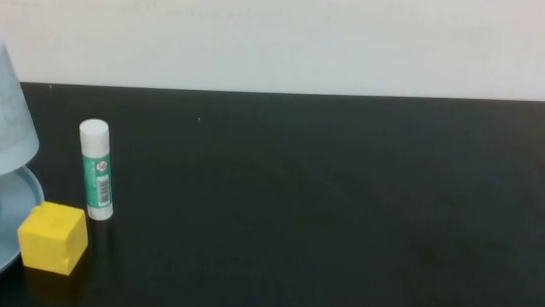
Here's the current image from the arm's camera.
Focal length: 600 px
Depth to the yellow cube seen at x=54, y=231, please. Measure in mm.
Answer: 390
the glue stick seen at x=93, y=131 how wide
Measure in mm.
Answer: 18
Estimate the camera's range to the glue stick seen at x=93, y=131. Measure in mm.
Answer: 410
